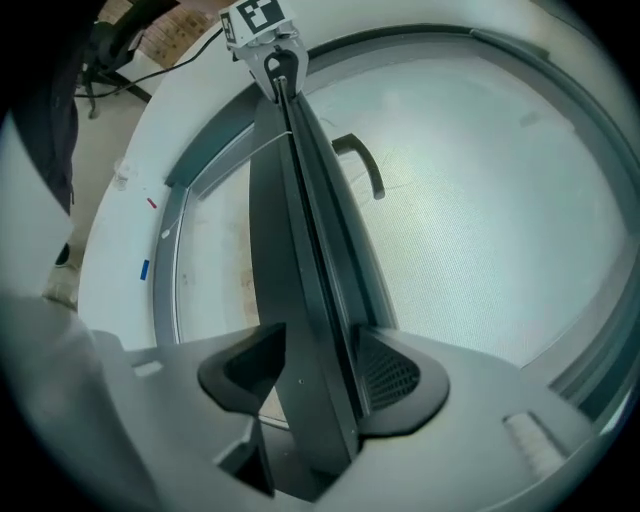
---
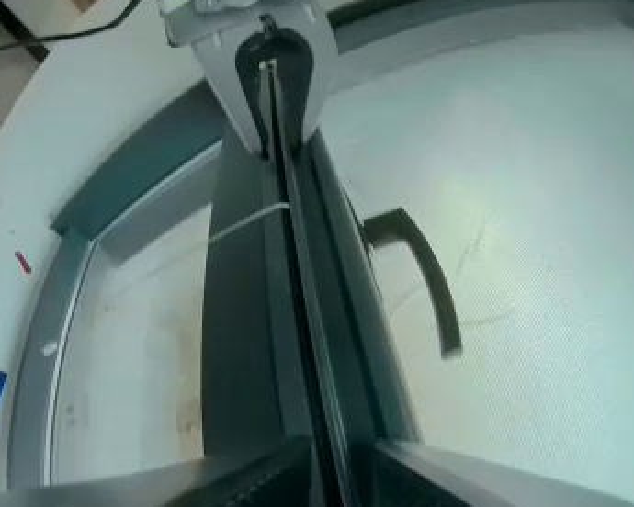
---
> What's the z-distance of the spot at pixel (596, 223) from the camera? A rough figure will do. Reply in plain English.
The distance between the lens and the spot at pixel (596, 223) is 0.17 m.
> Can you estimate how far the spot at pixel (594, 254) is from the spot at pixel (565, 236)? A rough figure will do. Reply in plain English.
As the crow flies, the spot at pixel (565, 236) to the spot at pixel (594, 254) is 0.03 m.
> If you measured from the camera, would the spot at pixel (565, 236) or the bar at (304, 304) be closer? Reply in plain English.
In the depth comparison of the spot at pixel (565, 236) and the bar at (304, 304), the closer one is the bar at (304, 304).
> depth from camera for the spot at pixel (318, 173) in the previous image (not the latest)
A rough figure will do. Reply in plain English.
The range from the camera to the spot at pixel (318, 173) in the previous image (not the latest) is 0.13 m.
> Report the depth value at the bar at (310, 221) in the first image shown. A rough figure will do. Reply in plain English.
The picture puts the bar at (310, 221) in the first image shown at a depth of 0.12 m.
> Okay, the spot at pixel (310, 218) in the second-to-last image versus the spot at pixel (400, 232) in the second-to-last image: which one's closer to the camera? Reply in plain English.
From the camera's viewpoint, the closer of the spot at pixel (310, 218) in the second-to-last image and the spot at pixel (400, 232) in the second-to-last image is the spot at pixel (310, 218) in the second-to-last image.
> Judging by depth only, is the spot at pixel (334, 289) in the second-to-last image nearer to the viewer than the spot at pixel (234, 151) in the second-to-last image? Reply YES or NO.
YES
